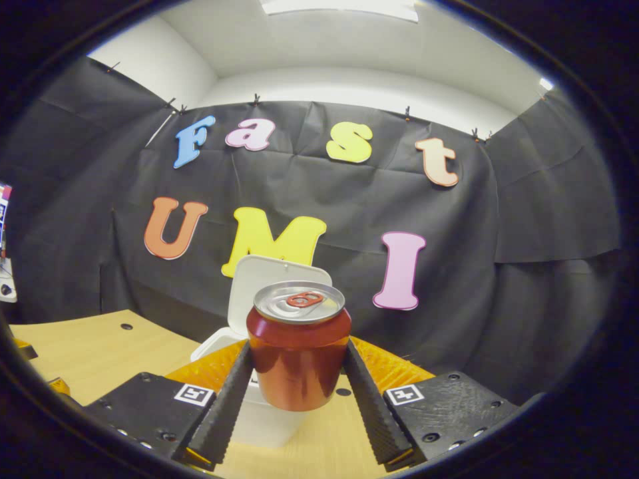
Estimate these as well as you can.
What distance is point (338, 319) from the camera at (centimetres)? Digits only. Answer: 10.6
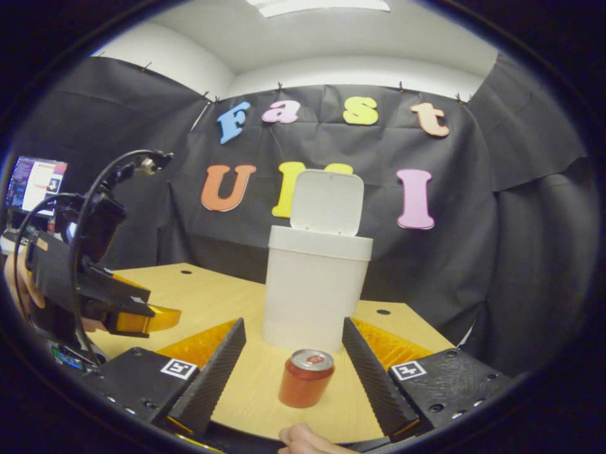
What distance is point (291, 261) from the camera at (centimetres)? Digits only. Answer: 36.2
